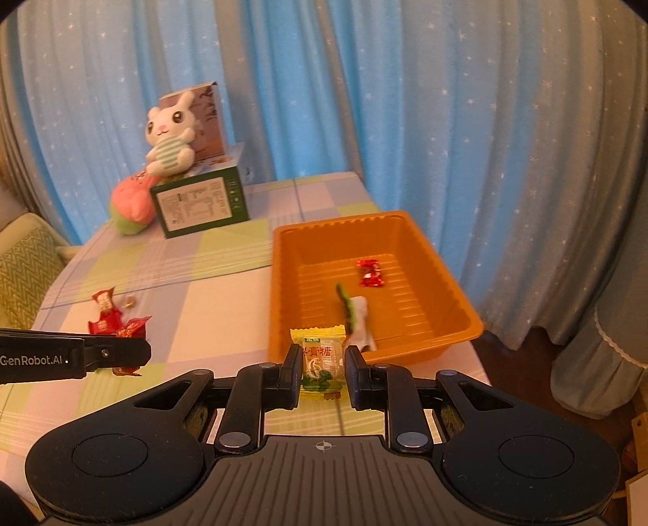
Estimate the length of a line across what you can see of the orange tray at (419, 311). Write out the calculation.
Real size ≈ 21.6 cm
Edge pixels: (270, 297), (455, 281)
Size in pixels = sqrt((455 - 270)^2 + (297 - 281)^2) = 186 px
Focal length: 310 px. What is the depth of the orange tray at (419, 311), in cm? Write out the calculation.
Distance = focal length * real size / size in pixels = 310 * 21.6 / 186 = 36.0 cm
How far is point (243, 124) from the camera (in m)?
0.744
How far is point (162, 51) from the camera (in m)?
0.644
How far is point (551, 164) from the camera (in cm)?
69.7
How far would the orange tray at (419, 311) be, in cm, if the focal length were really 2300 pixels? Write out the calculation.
Distance = focal length * real size / size in pixels = 2300 * 21.6 / 186 = 267.1 cm
